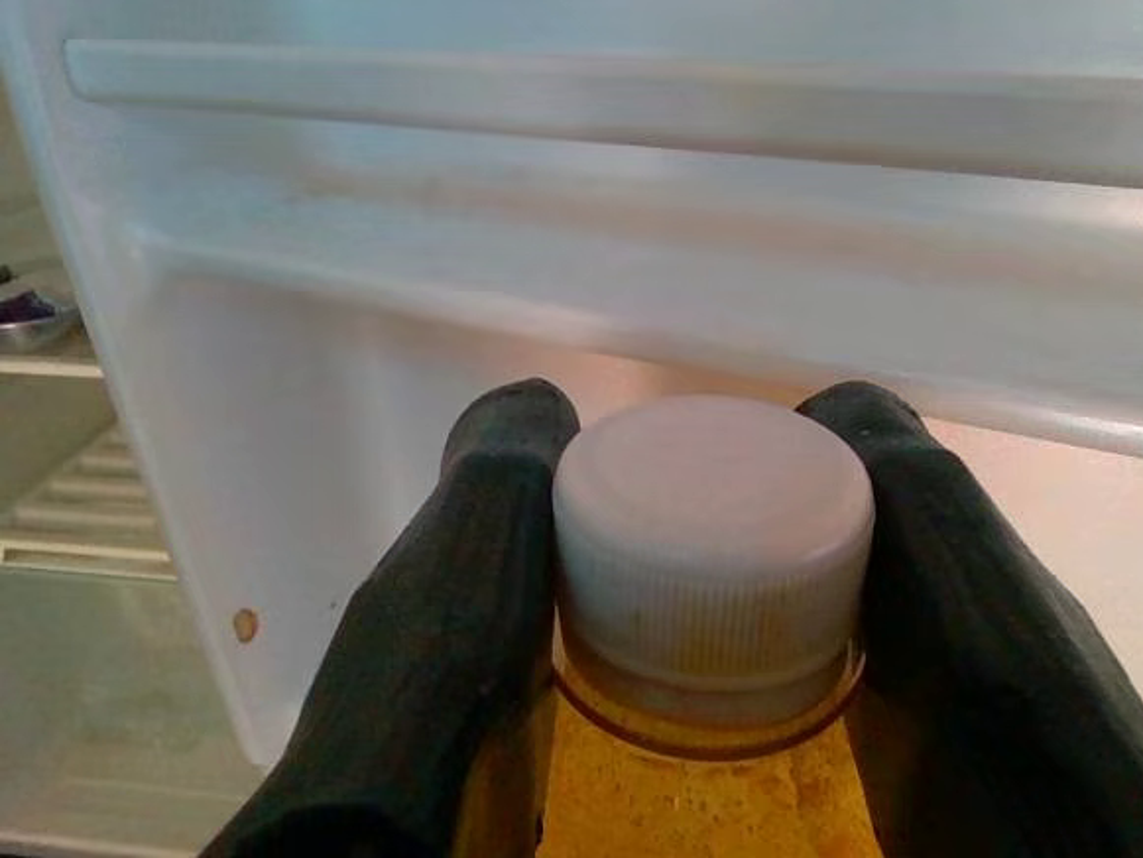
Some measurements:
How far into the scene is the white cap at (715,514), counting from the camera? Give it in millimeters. Maybe 65 millimeters.
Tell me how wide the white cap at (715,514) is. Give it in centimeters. I'd estimate 2.5 centimeters.
